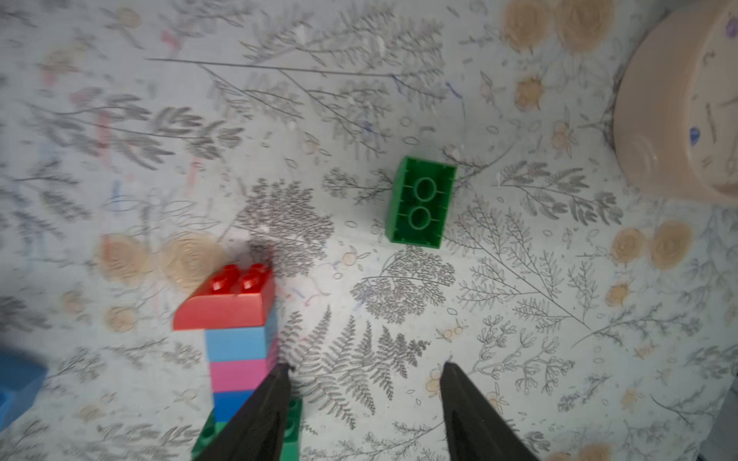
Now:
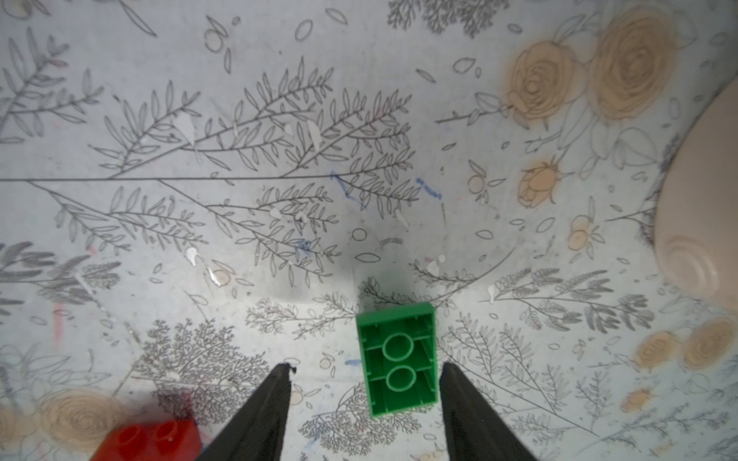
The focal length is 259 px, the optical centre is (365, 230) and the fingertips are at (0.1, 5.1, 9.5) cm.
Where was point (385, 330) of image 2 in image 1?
[418, 172]
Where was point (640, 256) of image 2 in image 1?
[606, 158]
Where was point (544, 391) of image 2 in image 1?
[542, 276]
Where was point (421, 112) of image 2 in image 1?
[449, 35]
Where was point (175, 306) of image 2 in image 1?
[274, 167]
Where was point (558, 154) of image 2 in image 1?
[541, 72]
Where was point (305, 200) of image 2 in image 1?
[371, 92]
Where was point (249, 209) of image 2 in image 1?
[334, 96]
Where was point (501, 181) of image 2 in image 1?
[502, 89]
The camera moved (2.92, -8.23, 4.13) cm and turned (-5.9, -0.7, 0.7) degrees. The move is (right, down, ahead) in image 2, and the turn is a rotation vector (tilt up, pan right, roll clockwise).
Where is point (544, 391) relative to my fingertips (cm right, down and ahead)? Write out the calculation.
Same point in image 1: (542, 276)
Lens distortion: small
Corrected for the turn = (542, 276) rotated by (5.9, 0.7, -0.7) degrees = (545, 247)
Parallax in y = 247 - 391 = -144 px
Pixels from centre = 247 - 230 = 17 px
Depth = (focal length * move down - pixels from centre * move ahead) / parallax = (259 * (-8.23) - 17 * 4.13) / (-144) = (-2131.57 - 70.21) / (-144) = -2201.78 / (-144) = 15.3 cm
Right of the camera ~ 10.6 cm
Down from the camera ~ 8.9 cm
From the fingertips = (right, down, depth) - fingertips = (10.6, 8.9, 15.3) - (0.1, 5.1, 9.5) = (10.5, 3.8, 5.8) cm
Between the fingers? no
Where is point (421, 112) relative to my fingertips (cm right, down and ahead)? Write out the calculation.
Same point in image 1: (449, 35)
Lens distortion: small, but non-square pixels can throw off triangulation
Estimated depth ~ 10.3 cm
Right of the camera ~ 2.2 cm
Down from the camera ~ -4.4 cm
From the fingertips = (right, down, depth) - fingertips = (2.2, -4.4, 10.3) - (0.1, 5.1, 9.5) = (2.1, -9.5, 0.8) cm
Between the fingers? no
